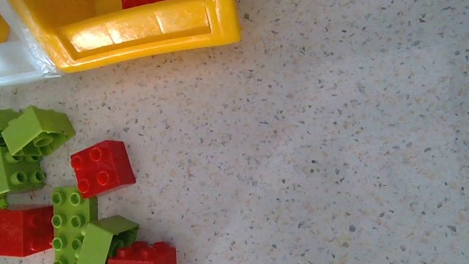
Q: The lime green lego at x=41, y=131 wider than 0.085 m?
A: Nope
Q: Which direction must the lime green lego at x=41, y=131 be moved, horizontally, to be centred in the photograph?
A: right
